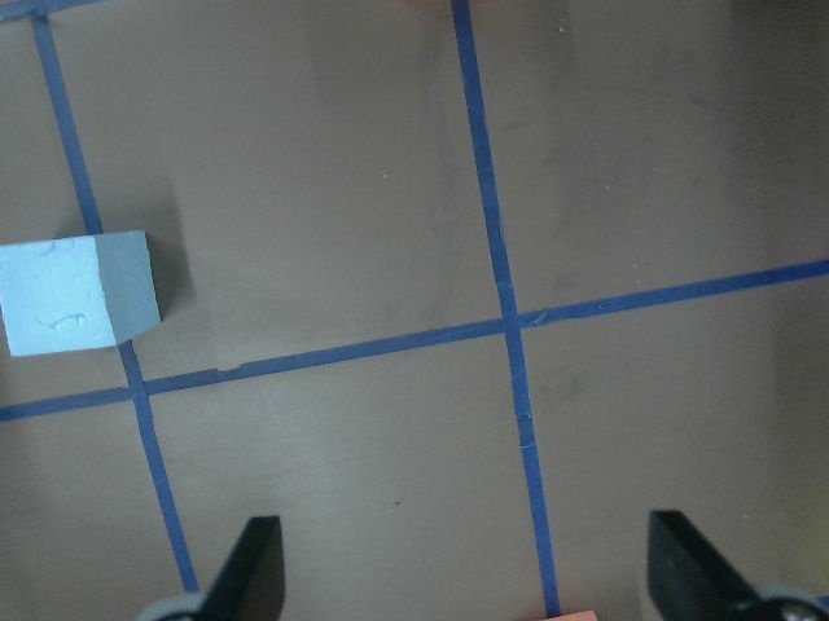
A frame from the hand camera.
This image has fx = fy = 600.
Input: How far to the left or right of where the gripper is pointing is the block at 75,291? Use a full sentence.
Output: To be in line with the block at 75,291, the fingertips should slide 0.194 m to the left.
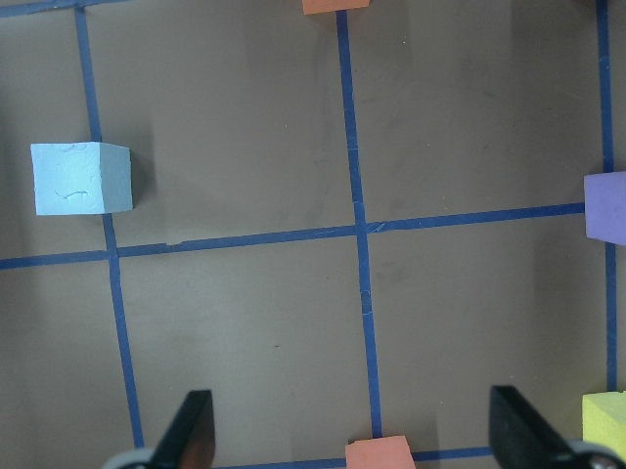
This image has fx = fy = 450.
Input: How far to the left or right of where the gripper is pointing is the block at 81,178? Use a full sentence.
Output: To be in line with the block at 81,178, the fingertips should slide 0.208 m to the left.
